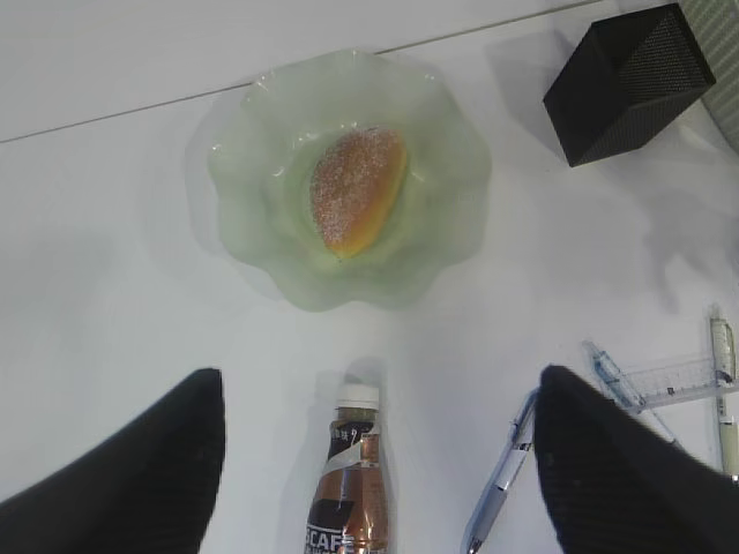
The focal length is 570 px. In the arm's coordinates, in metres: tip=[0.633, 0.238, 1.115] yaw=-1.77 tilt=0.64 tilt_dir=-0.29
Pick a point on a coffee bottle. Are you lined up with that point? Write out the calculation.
Coffee bottle: pixel (348, 518)
Going straight down, the gripper lands at: (347, 410)
Offset right in the image ≈ 0.001 m
Offset up in the image ≈ -0.068 m
Image right, in the arm's axes = (cos(yaw), sin(yaw)) = (cos(-1.77), sin(-1.77)) = (-0.198, -0.980)
Image up, in the arm's axes = (-sin(yaw), cos(yaw)) = (0.980, -0.198)
Move = offset right × image right + offset up × image up = 0.001 × (-0.198, -0.980) + (-0.068) × (0.980, -0.198) = (-0.067, 0.012) m
Target = tip + move = (0.633, 0.238) + (-0.067, 0.012) = (0.566, 0.250) m
Distance to move = √((-0.067)² + 0.012²) = 0.068 m
Lined up (within 0.02 m)? 0.068 ≥ 0.02, so no
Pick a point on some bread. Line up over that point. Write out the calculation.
Bread: pixel (360, 172)
Going straight down, the gripper lands at: (347, 410)
Offset right in the image ≈ 0.006 m
Offset up in the image ≈ 0.173 m
Image right, in the arm's axes = (cos(yaw), sin(yaw)) = (cos(-1.77), sin(-1.77)) = (-0.198, -0.980)
Image up, in the arm's axes = (-sin(yaw), cos(yaw)) = (0.980, -0.198)
Move = offset right × image right + offset up × image up = 0.006 × (-0.198, -0.980) + 0.173 × (0.980, -0.198) = (0.168, -0.040) m
Target = tip + move = (0.633, 0.238) + (0.168, -0.040) = (0.801, 0.198) m
Distance to move = √(0.168² + (-0.040)²) = 0.173 m
Lined up before the move (within 0.02 m)? 0.173 ≥ 0.02, so no
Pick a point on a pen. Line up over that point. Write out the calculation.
Pen: pixel (520, 441)
Going straight down, the gripper lands at: (347, 410)
Offset right in the image ≈ 0.135 m
Offset up in the image ≈ -0.021 m
Image right, in the arm's axes = (cos(yaw), sin(yaw)) = (cos(-1.77), sin(-1.77)) = (-0.198, -0.980)
Image up, in the arm's axes = (-sin(yaw), cos(yaw)) = (0.980, -0.198)
Move = offset right × image right + offset up × image up = 0.135 × (-0.198, -0.980) + (-0.021) × (0.980, -0.198) = (-0.047, -0.128) m
Target = tip + move = (0.633, 0.238) + (-0.047, -0.128) = (0.586, 0.110) m
Distance to move = √((-0.047)² + (-0.128)²) = 0.136 m
Lined up before the move (within 0.02 m)? 0.136 ≥ 0.02, so no
